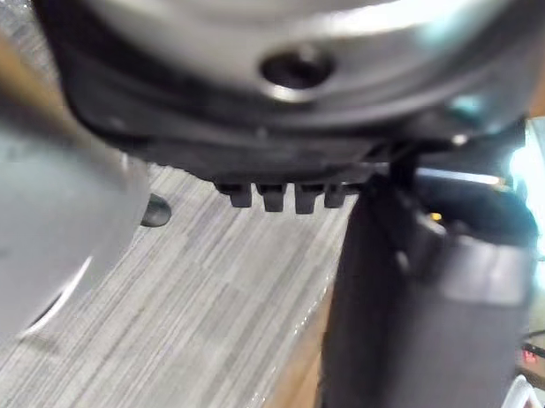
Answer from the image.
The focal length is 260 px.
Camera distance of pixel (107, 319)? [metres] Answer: Roughly 0.579 m from the viewpoint.
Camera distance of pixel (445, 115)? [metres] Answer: Roughly 0.044 m from the viewpoint.
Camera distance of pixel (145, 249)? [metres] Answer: Roughly 0.603 m from the viewpoint.
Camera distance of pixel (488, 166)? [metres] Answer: Roughly 0.049 m from the viewpoint.
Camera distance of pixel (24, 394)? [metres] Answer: Roughly 0.516 m from the viewpoint.
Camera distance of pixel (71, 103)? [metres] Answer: Roughly 0.050 m from the viewpoint.
